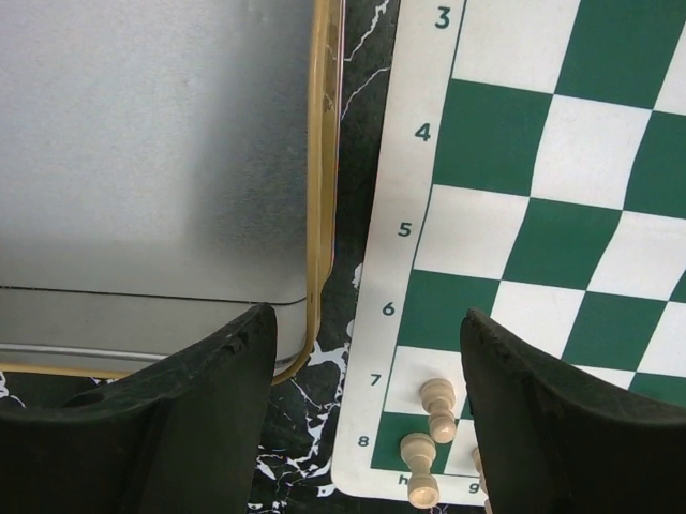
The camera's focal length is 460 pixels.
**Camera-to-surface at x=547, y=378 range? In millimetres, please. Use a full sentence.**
The distance from the camera to the surface at x=547, y=378 is 84 mm.

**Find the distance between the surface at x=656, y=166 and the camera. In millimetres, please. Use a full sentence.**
In camera coordinates, the surface at x=656, y=166 has a depth of 164 mm.

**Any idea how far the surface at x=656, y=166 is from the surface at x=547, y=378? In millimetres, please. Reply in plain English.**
Straight-line distance, the surface at x=656, y=166 to the surface at x=547, y=378: 125 mm.

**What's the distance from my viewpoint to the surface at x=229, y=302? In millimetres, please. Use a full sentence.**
Looking through the camera, the surface at x=229, y=302 is about 195 mm away.

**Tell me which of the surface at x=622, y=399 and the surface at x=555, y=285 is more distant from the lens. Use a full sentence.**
Between the surface at x=555, y=285 and the surface at x=622, y=399, the one that lies farther from the camera is the surface at x=555, y=285.

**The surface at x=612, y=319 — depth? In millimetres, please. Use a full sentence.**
The distance from the camera to the surface at x=612, y=319 is 190 mm.

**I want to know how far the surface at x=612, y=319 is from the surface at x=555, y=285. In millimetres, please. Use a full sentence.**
The Euclidean distance from the surface at x=612, y=319 to the surface at x=555, y=285 measures 32 mm.

